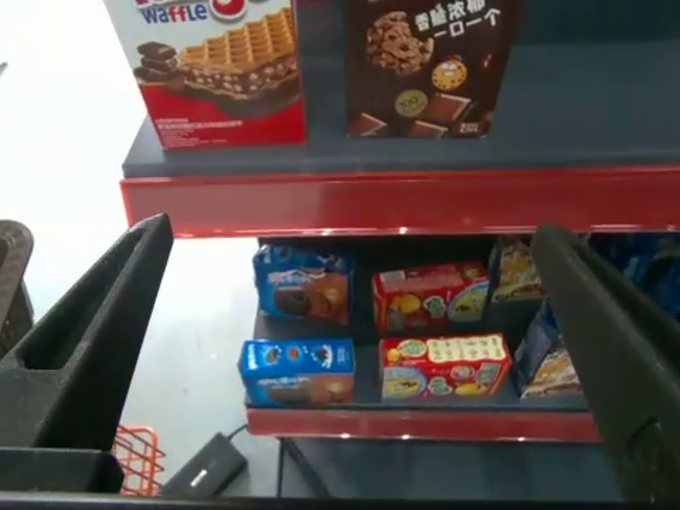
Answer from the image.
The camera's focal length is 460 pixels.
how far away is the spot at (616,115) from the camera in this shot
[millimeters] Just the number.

297

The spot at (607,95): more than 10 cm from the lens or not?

Yes.

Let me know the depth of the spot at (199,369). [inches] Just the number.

45.7

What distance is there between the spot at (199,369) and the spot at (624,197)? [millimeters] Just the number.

1077

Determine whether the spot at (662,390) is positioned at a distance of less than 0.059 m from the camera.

No.

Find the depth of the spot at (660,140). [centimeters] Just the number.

28.1

